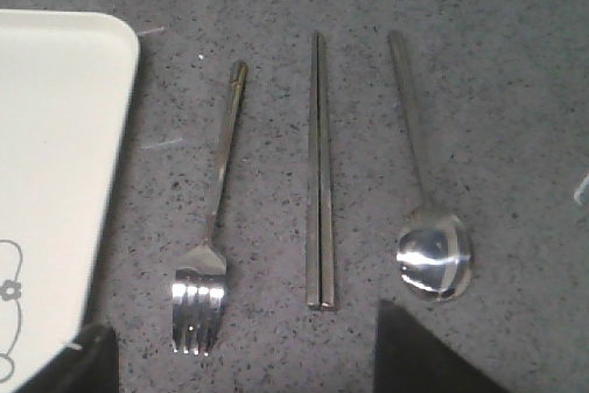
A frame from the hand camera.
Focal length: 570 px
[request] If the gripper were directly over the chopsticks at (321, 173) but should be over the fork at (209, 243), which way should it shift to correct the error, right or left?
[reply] left
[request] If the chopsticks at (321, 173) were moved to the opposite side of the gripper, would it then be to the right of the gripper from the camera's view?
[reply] no
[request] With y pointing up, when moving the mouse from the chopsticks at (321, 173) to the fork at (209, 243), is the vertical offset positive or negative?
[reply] negative
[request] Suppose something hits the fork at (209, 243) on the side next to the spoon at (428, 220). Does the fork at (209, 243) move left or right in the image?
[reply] left
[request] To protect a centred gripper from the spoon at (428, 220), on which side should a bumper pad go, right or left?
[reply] right
